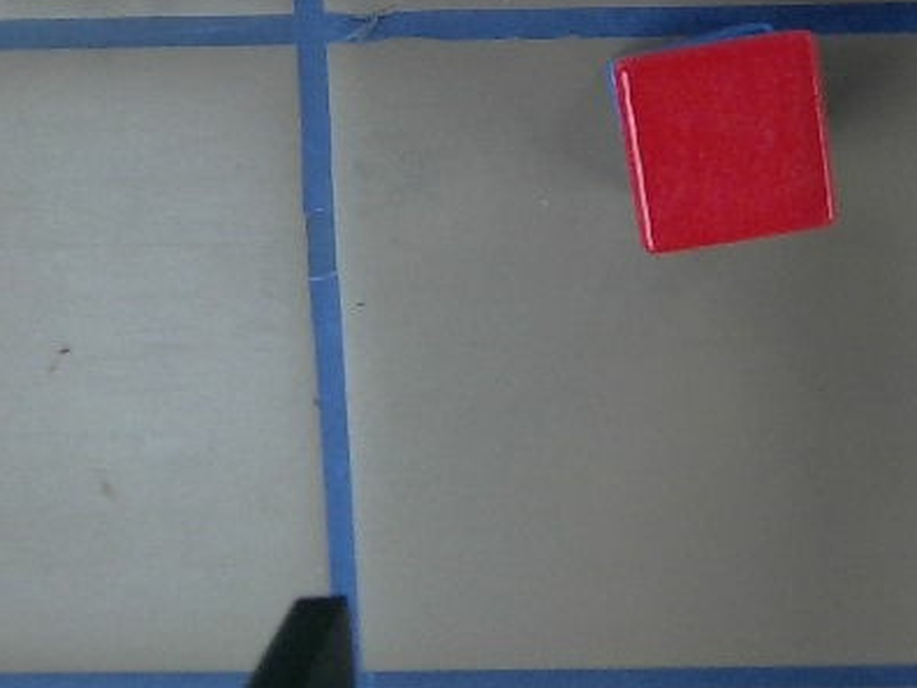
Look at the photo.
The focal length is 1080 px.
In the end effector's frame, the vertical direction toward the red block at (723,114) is up.
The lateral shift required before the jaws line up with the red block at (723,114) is 1.0in to the right.
